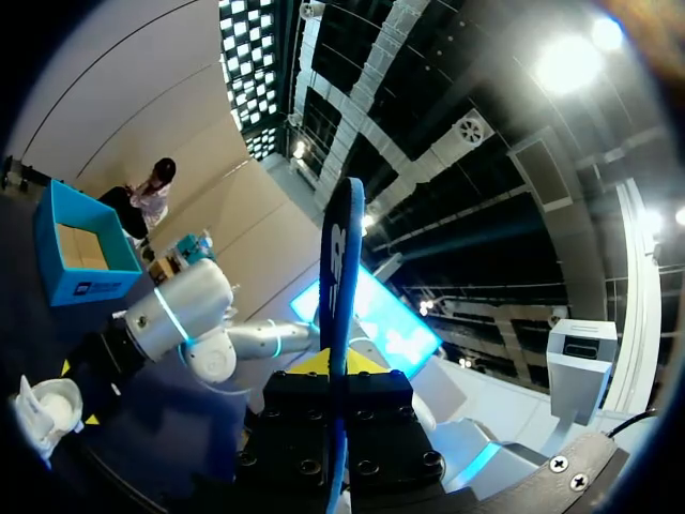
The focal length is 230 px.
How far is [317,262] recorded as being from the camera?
2.270 meters

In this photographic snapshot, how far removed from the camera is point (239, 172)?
244.0cm

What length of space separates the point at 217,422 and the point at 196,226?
227.5cm

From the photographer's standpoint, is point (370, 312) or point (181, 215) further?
point (181, 215)

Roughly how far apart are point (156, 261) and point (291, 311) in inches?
52.71

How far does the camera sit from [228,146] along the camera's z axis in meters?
2.166

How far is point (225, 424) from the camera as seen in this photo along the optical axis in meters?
0.565

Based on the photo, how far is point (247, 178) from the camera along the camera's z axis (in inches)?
96.02

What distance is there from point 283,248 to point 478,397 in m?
2.719

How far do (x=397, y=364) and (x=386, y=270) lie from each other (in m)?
5.919

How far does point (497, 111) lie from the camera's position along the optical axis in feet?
7.689

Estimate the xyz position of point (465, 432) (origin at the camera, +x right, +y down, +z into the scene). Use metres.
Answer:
(0.294, 0.401, 0.360)

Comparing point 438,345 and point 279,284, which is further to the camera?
point 279,284

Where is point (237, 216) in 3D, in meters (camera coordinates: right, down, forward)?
(-1.149, -0.506, 2.296)

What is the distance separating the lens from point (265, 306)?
208.7cm

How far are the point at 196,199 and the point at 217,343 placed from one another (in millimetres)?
2657

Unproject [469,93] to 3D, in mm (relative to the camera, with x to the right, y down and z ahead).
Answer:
(2096, -2747, 2461)

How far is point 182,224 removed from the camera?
7.122 ft

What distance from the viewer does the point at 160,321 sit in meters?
0.240

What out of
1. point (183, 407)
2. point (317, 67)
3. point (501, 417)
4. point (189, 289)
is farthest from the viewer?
point (317, 67)

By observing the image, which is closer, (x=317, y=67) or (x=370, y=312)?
(x=370, y=312)

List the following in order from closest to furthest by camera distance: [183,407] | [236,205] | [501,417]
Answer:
[183,407]
[501,417]
[236,205]

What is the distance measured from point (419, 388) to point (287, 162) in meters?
8.417
